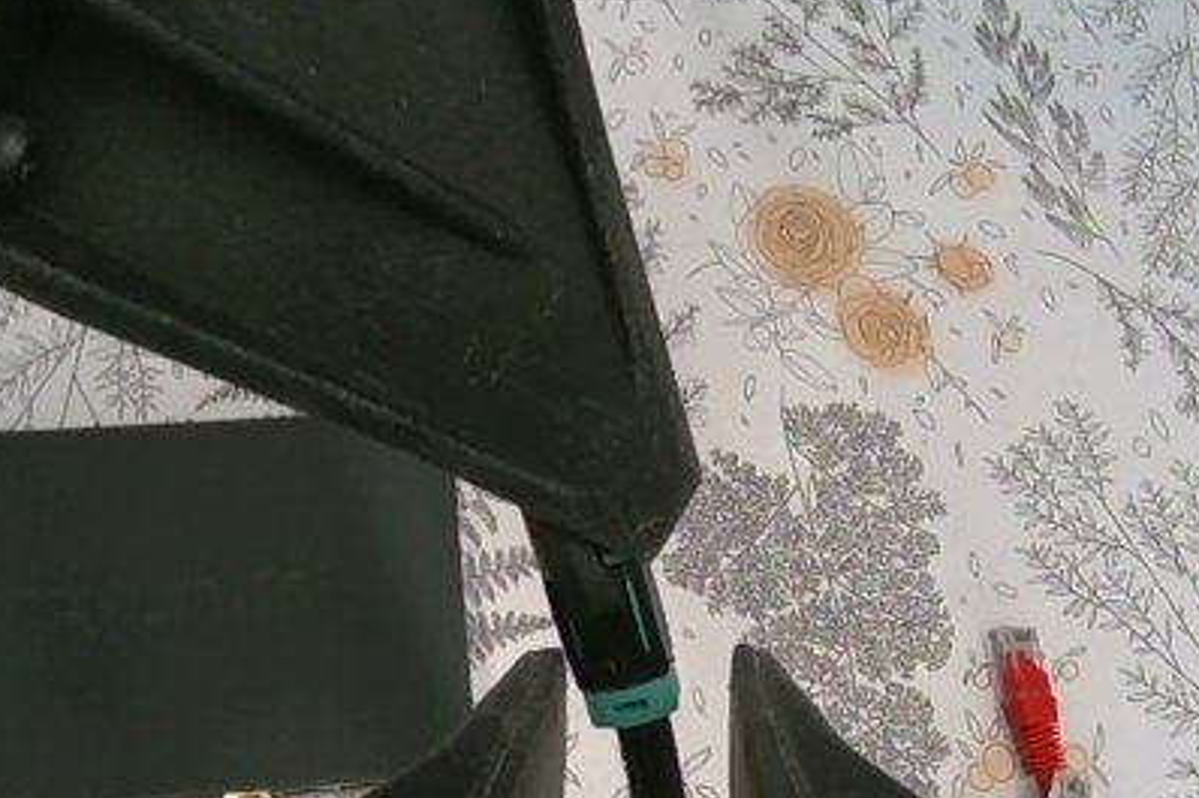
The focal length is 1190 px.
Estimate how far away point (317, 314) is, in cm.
11.1
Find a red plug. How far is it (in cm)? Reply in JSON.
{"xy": [1028, 700], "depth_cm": 34.0}
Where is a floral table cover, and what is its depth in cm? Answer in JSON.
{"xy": [1143, 287], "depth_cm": 40.6}
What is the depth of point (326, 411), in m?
0.112
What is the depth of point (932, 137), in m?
0.414
